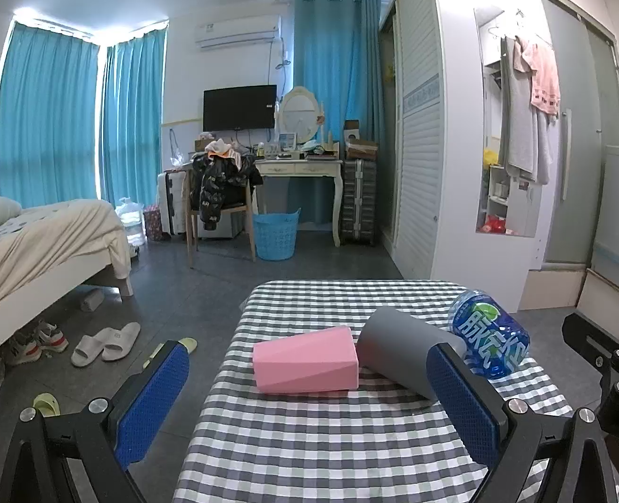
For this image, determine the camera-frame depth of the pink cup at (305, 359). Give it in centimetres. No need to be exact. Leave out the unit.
25
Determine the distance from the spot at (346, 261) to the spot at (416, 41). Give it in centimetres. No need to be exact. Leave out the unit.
154
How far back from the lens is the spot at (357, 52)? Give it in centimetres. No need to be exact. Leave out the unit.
222
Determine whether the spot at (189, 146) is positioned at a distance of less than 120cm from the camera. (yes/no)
No
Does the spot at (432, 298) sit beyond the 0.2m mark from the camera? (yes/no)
Yes
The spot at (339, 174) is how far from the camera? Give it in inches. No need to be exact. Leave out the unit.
87
